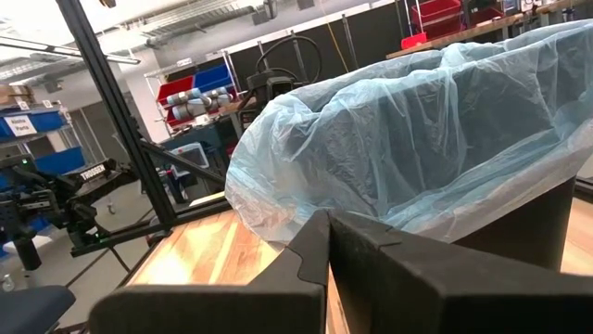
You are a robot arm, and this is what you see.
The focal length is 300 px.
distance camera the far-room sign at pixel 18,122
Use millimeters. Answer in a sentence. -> The far-room sign at pixel 18,122 has a depth from the camera of 3348 mm.
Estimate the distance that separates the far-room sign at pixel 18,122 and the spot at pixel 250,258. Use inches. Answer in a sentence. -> The distance of the far-room sign at pixel 18,122 from the spot at pixel 250,258 is about 166.5 in.
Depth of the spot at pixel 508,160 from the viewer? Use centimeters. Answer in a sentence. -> The camera is separated from the spot at pixel 508,160 by 15.8 cm.
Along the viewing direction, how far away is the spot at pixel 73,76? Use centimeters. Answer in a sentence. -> Relative to the camera, the spot at pixel 73,76 sits at a depth of 425.8 cm.
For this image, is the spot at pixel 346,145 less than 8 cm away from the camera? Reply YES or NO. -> NO
